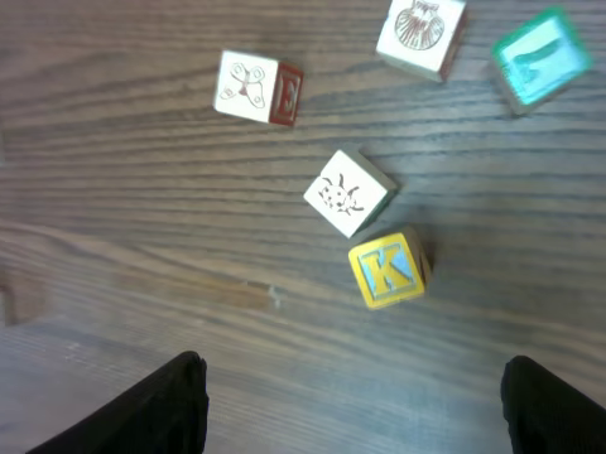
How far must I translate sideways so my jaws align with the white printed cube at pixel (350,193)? left 0.7 cm
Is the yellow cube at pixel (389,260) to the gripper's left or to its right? right
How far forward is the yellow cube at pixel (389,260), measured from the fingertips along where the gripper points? approximately 9.4 cm
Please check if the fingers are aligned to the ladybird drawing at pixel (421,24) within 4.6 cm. no
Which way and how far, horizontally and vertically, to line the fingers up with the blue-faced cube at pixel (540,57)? right 6.9 cm; up 6.5 cm
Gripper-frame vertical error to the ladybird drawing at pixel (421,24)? up 7.7 cm
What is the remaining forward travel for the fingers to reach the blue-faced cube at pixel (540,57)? approximately 10.2 cm
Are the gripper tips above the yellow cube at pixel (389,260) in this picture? no
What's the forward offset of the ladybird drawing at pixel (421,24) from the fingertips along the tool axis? approximately 12.0 cm
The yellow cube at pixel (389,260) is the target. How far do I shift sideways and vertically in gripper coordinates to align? right 1.1 cm; down 2.2 cm
